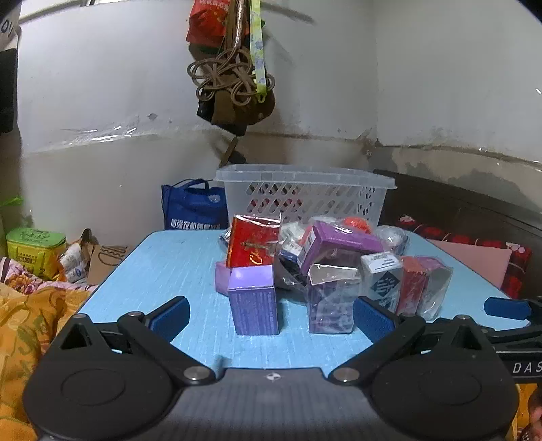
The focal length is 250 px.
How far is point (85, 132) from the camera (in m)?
0.725
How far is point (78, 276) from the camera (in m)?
0.782
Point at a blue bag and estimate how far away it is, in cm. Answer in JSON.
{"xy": [193, 205], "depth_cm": 88.8}
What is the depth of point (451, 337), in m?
0.070
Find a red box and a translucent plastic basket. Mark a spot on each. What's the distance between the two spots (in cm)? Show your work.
Red box: at (252, 246), depth ≈ 25.3 cm
Translucent plastic basket: at (304, 195), depth ≈ 35.3 cm
Offset in the image plane ≈ 9.6 cm
Depth offset = 35.3 − 25.3 = 10.0 cm
Distance = √(offset in the image plane² + depth offset²) = √(9.6² + 10.0²) = 13.9 cm
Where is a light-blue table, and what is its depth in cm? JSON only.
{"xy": [162, 268], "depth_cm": 34.0}
